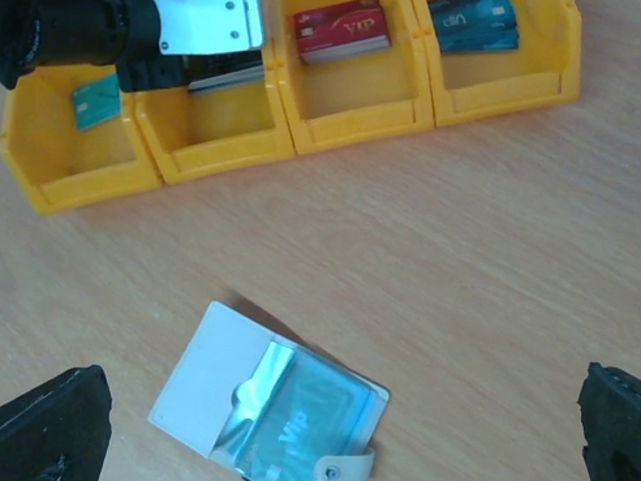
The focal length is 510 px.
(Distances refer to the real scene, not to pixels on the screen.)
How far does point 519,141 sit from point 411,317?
0.18 metres

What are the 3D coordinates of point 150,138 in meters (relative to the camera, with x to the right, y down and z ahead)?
(-0.144, -0.086, 0.435)

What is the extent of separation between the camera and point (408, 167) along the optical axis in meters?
0.45

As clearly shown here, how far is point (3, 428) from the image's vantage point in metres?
0.07

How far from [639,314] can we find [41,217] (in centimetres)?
52.9

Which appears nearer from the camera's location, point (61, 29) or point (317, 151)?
point (61, 29)

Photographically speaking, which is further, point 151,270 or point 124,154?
point 124,154

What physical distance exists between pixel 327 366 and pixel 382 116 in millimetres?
206

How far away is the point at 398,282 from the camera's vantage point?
1.358 ft

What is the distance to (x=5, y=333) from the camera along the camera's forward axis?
46.9cm

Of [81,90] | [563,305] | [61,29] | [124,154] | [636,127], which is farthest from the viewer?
[81,90]

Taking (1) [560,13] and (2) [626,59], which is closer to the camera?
(1) [560,13]

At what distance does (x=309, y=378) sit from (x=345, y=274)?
0.09 m

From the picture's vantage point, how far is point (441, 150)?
44.5cm

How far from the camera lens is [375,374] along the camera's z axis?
1.293 feet

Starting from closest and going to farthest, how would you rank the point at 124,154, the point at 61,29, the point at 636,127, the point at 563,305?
the point at 61,29, the point at 563,305, the point at 636,127, the point at 124,154

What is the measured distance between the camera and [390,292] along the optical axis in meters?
0.41

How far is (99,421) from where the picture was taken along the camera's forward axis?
0.316 ft

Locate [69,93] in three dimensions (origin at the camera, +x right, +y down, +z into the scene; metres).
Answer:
(-0.265, -0.156, 0.540)

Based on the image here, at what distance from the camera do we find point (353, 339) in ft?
1.33

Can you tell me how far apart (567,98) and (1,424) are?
43.8 cm

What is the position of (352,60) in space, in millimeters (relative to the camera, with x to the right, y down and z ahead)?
(31, -177, 494)

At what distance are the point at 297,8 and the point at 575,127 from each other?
285 mm
